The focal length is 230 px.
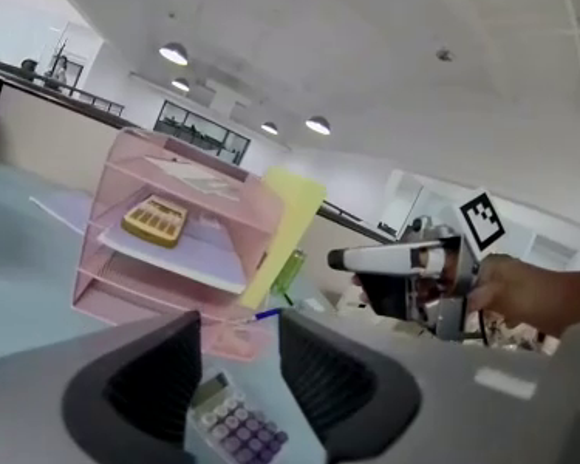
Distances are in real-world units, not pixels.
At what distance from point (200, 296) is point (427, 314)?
0.323 metres

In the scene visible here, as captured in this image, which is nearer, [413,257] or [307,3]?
[413,257]

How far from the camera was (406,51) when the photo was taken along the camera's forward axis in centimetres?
271.5

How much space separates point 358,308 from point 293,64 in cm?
481.8

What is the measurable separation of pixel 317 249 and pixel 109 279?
2.716 feet

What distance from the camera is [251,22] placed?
10.050ft

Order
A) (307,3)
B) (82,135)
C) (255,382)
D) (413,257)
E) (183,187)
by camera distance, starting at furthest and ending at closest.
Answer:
(307,3) > (82,135) > (255,382) > (183,187) > (413,257)

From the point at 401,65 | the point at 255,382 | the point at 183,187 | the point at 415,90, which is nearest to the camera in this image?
the point at 183,187

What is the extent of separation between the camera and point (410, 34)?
93.28 inches

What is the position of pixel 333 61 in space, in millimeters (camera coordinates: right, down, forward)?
(903, -3028, 3571)

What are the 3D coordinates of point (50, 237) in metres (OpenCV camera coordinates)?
(-0.484, 0.030, 0.327)

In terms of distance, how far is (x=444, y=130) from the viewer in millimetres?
3343

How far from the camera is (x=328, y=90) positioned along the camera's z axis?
4.602 meters

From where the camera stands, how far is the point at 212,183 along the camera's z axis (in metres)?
0.421

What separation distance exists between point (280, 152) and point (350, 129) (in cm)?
241.5

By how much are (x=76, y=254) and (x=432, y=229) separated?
23.43 inches

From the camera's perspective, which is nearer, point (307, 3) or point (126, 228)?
point (126, 228)

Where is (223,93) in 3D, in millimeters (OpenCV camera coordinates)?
(-1757, -3867, 5579)

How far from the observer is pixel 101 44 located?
2.850m

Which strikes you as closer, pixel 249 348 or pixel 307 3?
pixel 249 348

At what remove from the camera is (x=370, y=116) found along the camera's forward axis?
15.335 feet

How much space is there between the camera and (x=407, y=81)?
3348 mm

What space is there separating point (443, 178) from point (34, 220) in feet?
14.078
